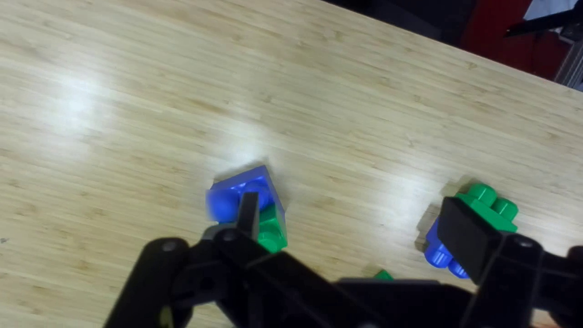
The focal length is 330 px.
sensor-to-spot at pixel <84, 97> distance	33.3 centimeters
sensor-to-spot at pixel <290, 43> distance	32.8 centimeters
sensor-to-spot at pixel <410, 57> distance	33.5 centimeters
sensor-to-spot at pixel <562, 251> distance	39.9 centimeters
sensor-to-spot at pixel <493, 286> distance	8.4 centimeters
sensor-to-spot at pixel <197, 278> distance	10.8 centimeters
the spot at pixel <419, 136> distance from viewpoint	35.6 centimeters
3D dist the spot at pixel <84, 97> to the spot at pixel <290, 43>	21.2 centimeters
